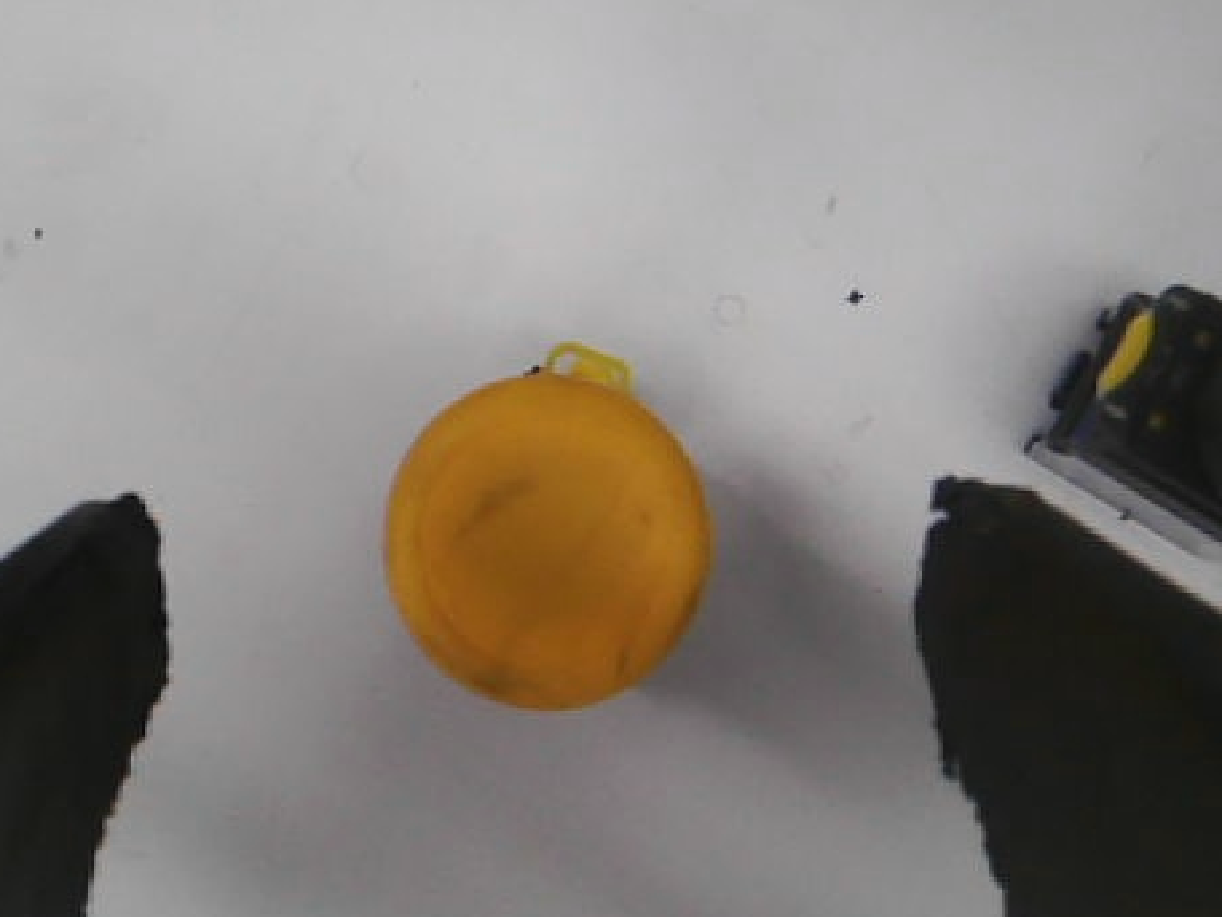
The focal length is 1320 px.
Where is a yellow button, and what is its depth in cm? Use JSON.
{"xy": [548, 534], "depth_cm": 15.2}
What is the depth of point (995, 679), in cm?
10.3
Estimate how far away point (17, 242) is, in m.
0.233
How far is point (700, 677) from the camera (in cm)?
22.1
